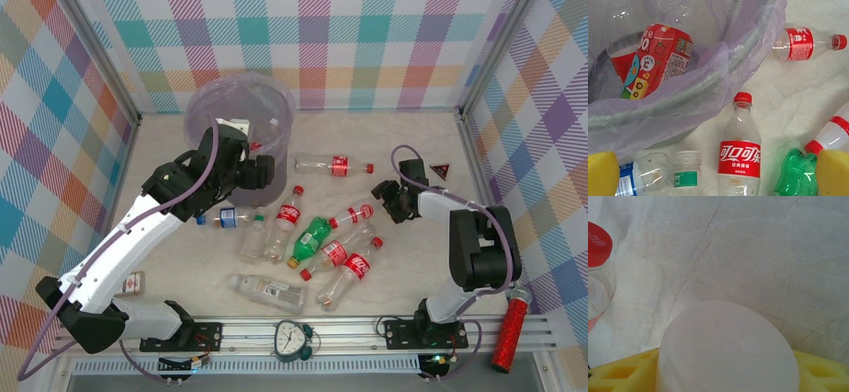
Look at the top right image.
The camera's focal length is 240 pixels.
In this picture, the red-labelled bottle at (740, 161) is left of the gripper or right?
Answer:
right
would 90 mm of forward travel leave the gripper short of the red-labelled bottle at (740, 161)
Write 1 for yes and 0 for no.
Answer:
1
